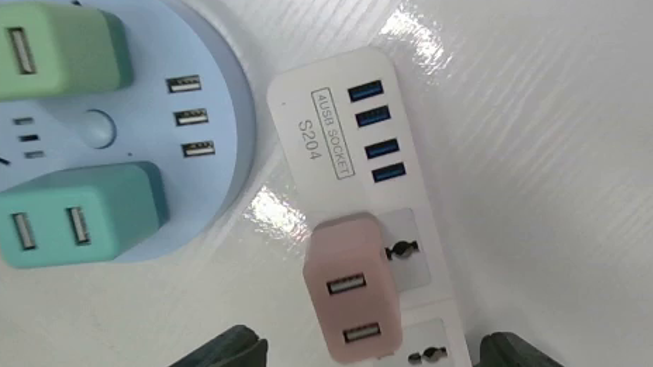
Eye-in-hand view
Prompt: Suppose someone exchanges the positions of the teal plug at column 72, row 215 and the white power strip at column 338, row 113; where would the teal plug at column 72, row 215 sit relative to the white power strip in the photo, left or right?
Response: Right

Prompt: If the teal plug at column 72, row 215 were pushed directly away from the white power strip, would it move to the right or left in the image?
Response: Left

